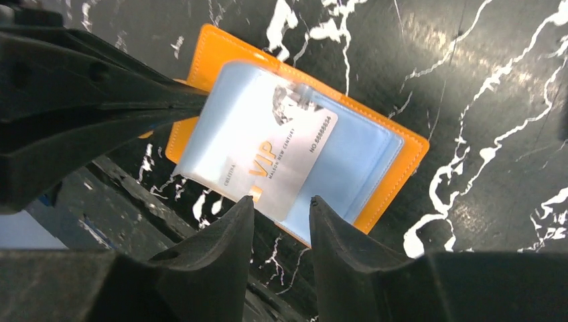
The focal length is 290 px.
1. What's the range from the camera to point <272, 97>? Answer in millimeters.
172 millimeters or so.
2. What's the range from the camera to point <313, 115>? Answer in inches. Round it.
Maybe 7 inches.
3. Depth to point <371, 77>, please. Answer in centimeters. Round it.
It's 17 centimeters away.
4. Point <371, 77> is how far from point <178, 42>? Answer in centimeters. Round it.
~14 centimeters
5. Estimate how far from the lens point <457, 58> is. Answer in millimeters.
Somewhere near 149 millimeters.
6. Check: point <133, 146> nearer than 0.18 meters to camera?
No
